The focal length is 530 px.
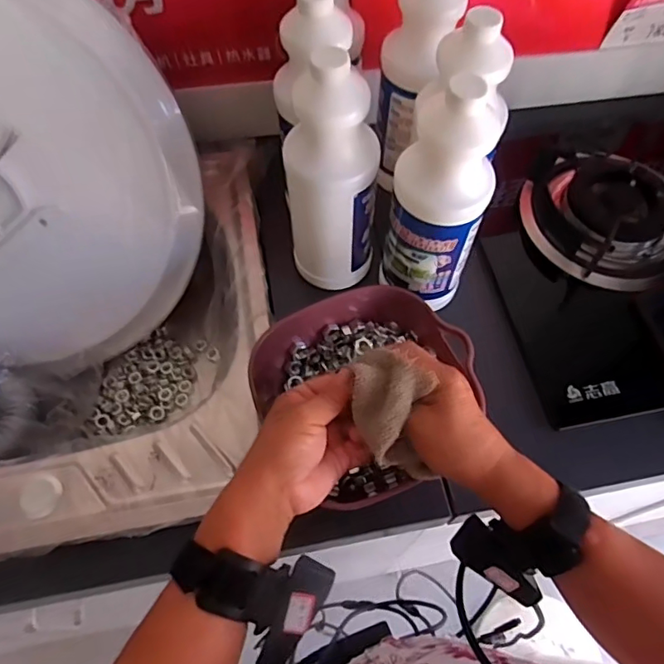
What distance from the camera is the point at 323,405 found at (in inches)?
14.95

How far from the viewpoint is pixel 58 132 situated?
51.1cm

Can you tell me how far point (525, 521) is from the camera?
34.6 centimetres

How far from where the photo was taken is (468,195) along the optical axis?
426 millimetres

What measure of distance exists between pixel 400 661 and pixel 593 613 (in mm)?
136

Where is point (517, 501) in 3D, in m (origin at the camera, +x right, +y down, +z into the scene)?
(0.124, 0.113, 0.343)

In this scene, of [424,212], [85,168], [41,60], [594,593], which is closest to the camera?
[594,593]

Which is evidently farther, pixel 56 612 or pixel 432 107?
pixel 56 612

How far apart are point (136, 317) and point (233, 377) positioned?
0.565ft

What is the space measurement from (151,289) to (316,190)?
24.8cm

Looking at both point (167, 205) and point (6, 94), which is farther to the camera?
point (167, 205)

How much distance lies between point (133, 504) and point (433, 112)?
0.395m

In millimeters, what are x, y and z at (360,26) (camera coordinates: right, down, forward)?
(29, -306, 536)

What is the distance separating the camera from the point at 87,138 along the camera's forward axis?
519mm

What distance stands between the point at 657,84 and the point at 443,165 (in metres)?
0.526

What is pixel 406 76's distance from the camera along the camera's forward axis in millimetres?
521

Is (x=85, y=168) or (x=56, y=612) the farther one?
(x=56, y=612)

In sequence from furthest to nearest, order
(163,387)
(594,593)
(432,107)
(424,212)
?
(163,387)
(424,212)
(432,107)
(594,593)

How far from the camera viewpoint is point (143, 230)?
572 millimetres

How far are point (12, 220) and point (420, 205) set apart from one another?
0.405m

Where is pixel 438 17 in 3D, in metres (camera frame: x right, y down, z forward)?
(0.097, -0.282, 0.479)

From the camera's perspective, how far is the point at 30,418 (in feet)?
1.848

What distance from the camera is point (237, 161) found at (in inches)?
24.69
